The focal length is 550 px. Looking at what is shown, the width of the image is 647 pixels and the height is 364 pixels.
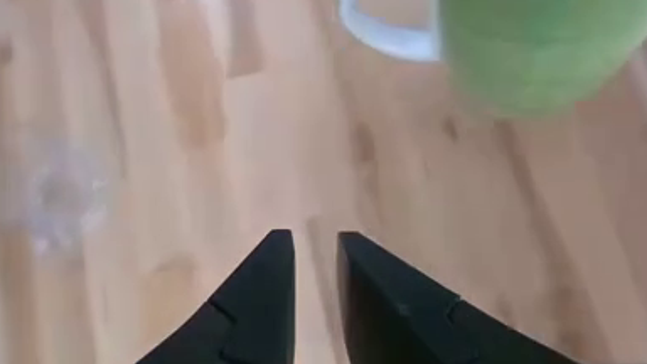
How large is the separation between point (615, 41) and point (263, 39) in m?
0.32

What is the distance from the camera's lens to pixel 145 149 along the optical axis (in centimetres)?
44.3

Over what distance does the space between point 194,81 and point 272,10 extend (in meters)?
0.09

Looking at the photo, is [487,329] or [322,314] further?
[322,314]

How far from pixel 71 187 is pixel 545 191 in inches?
14.73

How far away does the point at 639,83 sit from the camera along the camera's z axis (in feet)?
1.45

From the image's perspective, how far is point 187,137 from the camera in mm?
444

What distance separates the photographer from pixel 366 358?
0.09m

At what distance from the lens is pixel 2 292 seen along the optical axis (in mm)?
420

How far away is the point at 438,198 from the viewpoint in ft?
1.40

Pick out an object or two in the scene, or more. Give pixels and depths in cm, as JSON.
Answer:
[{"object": "whitish handle", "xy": [379, 2], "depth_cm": 46.3}]

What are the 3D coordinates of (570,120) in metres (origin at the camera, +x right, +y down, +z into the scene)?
(0.189, -0.048, 0.437)

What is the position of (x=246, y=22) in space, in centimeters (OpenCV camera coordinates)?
(-6.7, -13.8, 46.4)

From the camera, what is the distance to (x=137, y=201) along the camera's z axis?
0.43 meters

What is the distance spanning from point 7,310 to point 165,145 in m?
0.18

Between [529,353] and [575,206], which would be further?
[575,206]

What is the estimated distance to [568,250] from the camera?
1.369 feet

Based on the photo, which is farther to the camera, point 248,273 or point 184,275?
point 184,275
